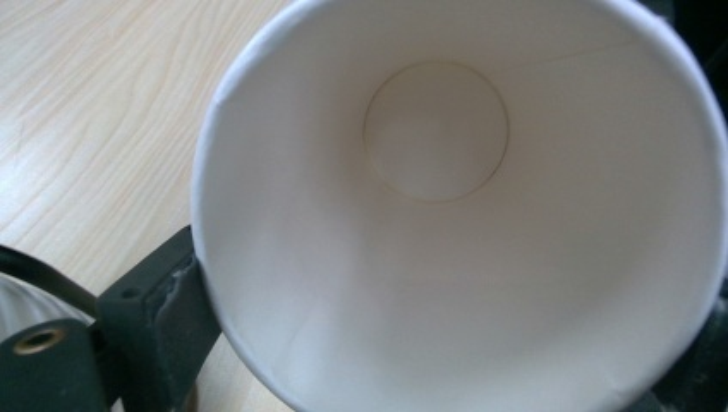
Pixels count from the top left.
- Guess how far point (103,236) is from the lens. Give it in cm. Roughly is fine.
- Estimated at 24 centimeters.
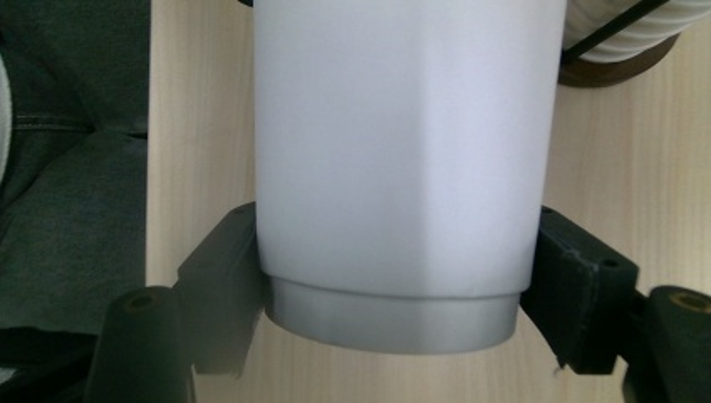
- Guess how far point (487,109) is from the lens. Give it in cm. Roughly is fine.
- Estimated at 6 centimeters.
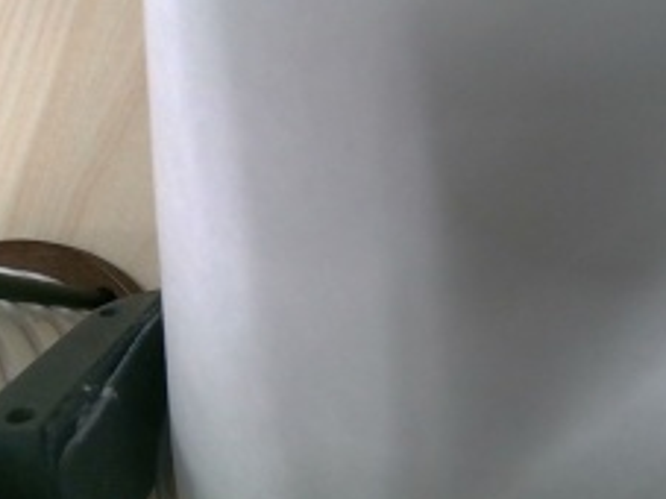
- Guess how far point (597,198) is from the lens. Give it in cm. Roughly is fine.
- Estimated at 5 centimeters.
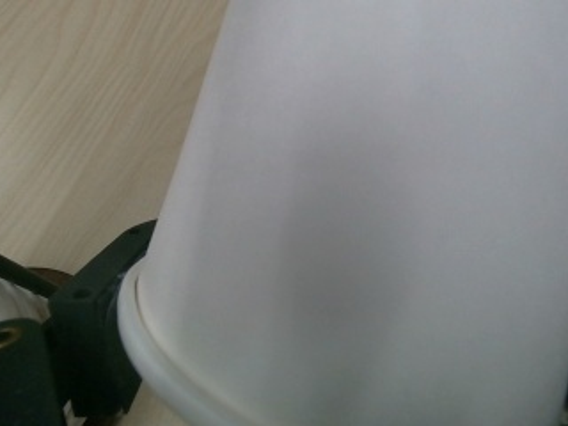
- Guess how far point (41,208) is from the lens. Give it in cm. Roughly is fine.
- Estimated at 23 centimeters.
